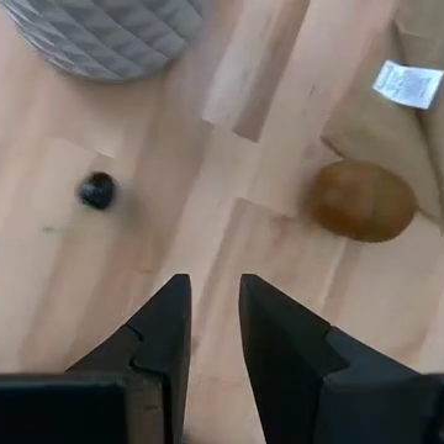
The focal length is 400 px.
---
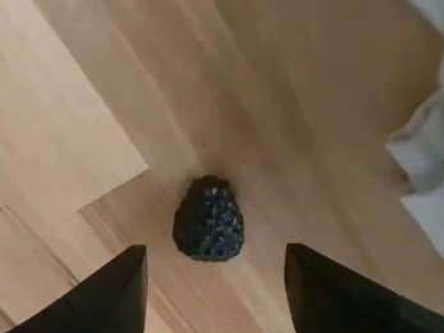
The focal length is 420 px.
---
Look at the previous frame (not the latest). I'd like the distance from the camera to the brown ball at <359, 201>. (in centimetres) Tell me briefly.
Estimated at 25.3cm.
